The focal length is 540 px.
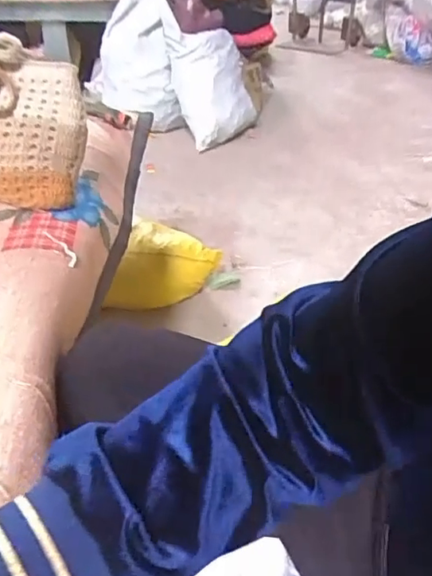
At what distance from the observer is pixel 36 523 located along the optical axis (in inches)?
9.79

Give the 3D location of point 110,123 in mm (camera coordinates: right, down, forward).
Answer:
(-171, -267, 903)

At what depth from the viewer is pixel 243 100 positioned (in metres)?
2.260

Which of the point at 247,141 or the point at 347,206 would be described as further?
the point at 247,141

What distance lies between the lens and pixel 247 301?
54.99 inches

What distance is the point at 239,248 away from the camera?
1.586 metres

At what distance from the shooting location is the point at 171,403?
28.8 centimetres

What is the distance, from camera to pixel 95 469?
258 millimetres

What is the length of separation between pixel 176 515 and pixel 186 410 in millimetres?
53

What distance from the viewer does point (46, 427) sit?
40.4cm

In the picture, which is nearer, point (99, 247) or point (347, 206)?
point (99, 247)

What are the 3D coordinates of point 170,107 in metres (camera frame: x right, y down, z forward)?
(-0.188, -0.748, 2.302)

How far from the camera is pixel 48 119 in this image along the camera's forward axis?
0.619m

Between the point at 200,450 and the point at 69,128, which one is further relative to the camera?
the point at 69,128

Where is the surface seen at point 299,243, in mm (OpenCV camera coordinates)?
(257, -135, 1660)

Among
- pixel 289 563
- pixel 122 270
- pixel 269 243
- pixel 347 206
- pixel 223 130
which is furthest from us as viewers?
pixel 223 130

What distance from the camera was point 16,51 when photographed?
62.2cm

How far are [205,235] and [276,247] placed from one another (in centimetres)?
21.7

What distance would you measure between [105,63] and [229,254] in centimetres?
101.8

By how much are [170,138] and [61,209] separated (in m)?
1.682

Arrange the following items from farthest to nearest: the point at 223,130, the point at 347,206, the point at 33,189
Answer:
the point at 223,130
the point at 347,206
the point at 33,189

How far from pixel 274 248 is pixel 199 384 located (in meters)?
1.361

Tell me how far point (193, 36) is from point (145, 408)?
6.936 feet
